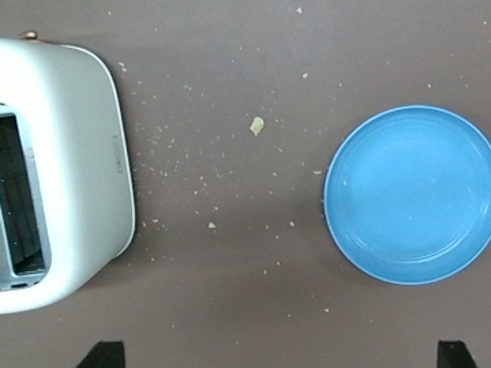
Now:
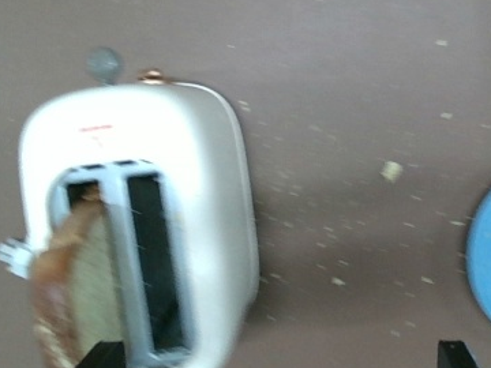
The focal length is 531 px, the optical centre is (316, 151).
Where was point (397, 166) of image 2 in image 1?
[263, 122]
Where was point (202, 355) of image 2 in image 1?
[58, 274]
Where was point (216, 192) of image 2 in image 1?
[69, 133]
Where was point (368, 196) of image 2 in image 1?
[237, 148]
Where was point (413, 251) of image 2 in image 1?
[279, 197]
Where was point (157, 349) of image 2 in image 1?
[19, 270]
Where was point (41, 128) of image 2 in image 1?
out of view
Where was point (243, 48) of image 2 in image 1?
[120, 14]
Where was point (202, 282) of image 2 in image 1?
[55, 210]
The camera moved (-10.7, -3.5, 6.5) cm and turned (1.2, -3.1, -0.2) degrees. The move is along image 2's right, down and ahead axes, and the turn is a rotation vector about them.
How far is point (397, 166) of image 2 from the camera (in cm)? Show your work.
In image 1: (263, 122)
Lens distortion: small
With the camera's turn undone = (263, 122) rotated by (-1.2, 3.1, 0.2) degrees = (292, 133)
Parallax in x = 292 - 397 = -105 px
Pixels from centre = 292 - 316 = -24 px
Depth = (focal length * move right - pixels from centre * move ahead) / parallax = (531 * (-10.7) - (-24) * 6.5) / (-105) = (-5681.7 - (-156)) / (-105) = -5525.7 / (-105) = 52.6 cm
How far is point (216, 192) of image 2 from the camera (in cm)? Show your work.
In image 1: (69, 133)
Lens distortion: small
With the camera's turn undone = (69, 133) rotated by (-1.2, 3.1, 0.2) degrees = (103, 144)
Parallax in x = 103 - 216 = -113 px
Pixels from centre = 103 - 316 = -213 px
Depth = (focal length * move right - pixels from centre * move ahead) / parallax = (531 * (-10.7) - (-213) * 6.5) / (-113) = (-5681.7 - (-1384.5)) / (-113) = -4297.2 / (-113) = 38.0 cm
